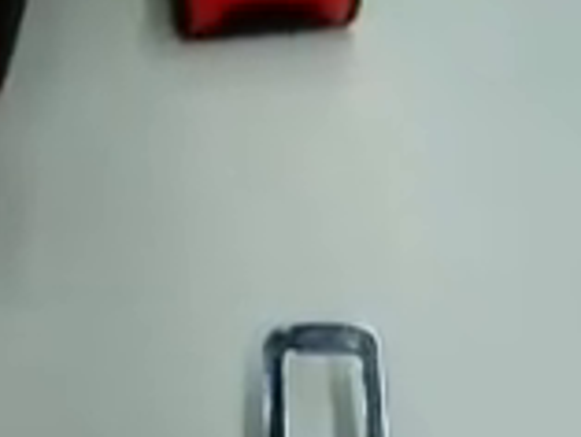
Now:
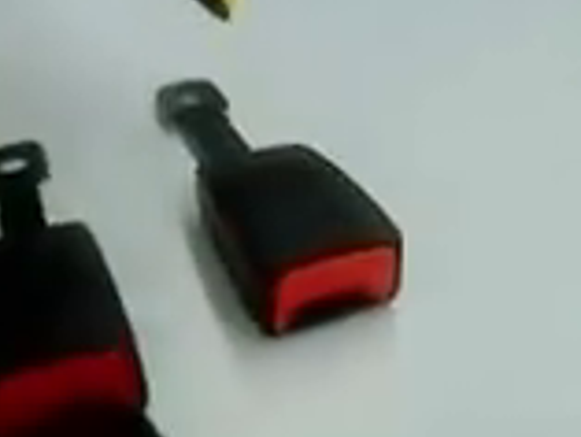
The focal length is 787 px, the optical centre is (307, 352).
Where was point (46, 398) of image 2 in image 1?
out of view
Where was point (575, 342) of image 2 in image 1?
out of view
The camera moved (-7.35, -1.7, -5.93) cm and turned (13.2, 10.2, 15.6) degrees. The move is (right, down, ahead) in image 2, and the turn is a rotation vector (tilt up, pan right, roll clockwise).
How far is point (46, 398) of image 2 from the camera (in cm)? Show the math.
In image 1: out of view, so can't triangulate
Depth by eye ≈ 20.9 cm
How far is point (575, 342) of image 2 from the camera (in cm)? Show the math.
In image 1: out of view, so can't triangulate
Depth by eye ≈ 28.9 cm
